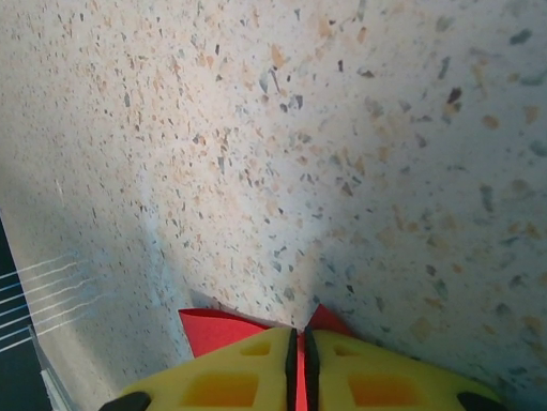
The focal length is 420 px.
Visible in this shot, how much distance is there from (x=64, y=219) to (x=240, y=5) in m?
0.220

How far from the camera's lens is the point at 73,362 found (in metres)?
0.407

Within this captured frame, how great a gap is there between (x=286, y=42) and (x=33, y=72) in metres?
0.196

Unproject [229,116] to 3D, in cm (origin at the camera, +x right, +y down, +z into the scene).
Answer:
(-1.0, -2.1, 9.7)

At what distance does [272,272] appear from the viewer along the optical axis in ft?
0.335

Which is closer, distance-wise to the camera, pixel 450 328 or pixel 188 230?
pixel 450 328

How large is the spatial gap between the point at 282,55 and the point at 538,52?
0.147 feet

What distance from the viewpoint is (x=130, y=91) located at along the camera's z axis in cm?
13.6

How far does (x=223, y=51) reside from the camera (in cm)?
9.2

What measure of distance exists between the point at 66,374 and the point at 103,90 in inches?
16.45

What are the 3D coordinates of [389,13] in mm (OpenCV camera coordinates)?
(17, -28, 59)

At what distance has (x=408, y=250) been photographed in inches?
2.72

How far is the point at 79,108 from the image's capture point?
179 mm

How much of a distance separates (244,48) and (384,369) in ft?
0.219

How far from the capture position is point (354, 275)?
0.264 feet

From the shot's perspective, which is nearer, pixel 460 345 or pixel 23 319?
pixel 460 345

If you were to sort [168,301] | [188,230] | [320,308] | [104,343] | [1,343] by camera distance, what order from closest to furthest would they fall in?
[320,308] < [188,230] < [168,301] < [104,343] < [1,343]

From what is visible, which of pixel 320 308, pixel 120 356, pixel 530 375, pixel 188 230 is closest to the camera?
pixel 530 375

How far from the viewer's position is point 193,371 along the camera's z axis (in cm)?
7.1

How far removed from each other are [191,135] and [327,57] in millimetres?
54

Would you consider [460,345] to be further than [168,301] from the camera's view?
No

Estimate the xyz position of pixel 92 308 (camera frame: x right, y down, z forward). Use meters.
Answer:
(-0.115, 0.065, 0.273)

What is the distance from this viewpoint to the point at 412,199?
2.58 inches
